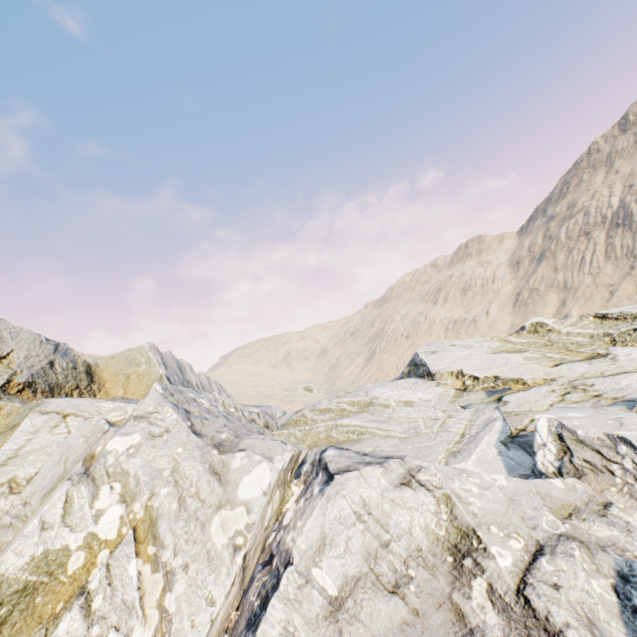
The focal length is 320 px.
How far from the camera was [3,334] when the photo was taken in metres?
12.9

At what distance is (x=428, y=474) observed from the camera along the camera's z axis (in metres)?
6.04

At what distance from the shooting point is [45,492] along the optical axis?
24.1 ft

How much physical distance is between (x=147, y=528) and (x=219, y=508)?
1307 millimetres

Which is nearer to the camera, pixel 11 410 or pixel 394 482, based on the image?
pixel 394 482

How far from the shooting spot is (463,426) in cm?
1062

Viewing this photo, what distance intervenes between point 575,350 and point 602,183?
229 feet

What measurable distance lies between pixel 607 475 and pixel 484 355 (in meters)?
8.96

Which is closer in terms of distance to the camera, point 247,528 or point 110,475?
point 247,528

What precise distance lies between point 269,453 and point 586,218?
71890mm

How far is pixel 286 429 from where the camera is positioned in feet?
53.6

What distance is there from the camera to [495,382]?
12.6 m

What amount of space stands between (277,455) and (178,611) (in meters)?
2.88

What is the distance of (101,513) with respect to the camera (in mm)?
5879

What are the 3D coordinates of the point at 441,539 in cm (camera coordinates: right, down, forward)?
(202, 363, 523)

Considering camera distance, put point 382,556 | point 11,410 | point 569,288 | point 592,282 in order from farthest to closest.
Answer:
point 569,288
point 592,282
point 11,410
point 382,556

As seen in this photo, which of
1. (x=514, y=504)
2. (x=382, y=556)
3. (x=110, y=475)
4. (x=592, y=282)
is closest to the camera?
(x=382, y=556)

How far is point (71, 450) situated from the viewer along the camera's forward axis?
8023mm

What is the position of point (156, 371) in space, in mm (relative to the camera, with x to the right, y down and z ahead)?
(-8490, 2795, 16719)

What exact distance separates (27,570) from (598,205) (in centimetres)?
7689

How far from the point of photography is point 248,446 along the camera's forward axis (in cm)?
693

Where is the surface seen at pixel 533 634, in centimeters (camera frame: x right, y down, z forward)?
(271, 398, 401)

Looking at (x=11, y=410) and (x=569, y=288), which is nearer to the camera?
(x=11, y=410)
